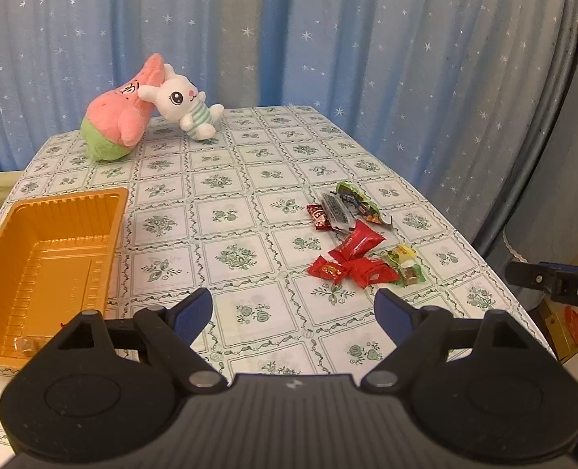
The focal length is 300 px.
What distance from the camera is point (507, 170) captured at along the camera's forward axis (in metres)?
1.022

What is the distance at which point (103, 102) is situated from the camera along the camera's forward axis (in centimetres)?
47.8

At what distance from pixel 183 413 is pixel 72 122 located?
1137 millimetres

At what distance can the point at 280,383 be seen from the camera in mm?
61

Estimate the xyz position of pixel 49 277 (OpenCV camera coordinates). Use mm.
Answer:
(-335, 65, 322)

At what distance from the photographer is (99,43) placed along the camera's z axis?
2.178 ft

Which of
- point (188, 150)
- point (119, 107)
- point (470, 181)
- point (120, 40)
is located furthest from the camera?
point (470, 181)

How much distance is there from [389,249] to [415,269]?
0.057 m

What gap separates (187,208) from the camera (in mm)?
457

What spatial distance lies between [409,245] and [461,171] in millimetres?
958

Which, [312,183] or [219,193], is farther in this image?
[312,183]

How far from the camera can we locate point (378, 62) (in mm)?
817

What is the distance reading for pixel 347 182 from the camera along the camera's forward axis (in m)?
0.556

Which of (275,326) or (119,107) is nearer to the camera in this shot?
(275,326)

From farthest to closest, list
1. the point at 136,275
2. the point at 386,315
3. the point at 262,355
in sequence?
1. the point at 136,275
2. the point at 262,355
3. the point at 386,315

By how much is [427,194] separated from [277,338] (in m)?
1.188

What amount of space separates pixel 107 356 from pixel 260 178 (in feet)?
1.591

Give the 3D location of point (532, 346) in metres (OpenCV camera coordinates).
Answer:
(0.069, 0.033, 0.061)

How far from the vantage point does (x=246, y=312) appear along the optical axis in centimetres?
33.6

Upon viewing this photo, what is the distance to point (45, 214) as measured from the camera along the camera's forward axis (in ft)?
1.139

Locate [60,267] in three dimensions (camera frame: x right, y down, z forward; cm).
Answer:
(-32.5, 5.1, 33.7)

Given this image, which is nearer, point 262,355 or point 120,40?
point 262,355

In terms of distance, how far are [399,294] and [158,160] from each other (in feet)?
1.637
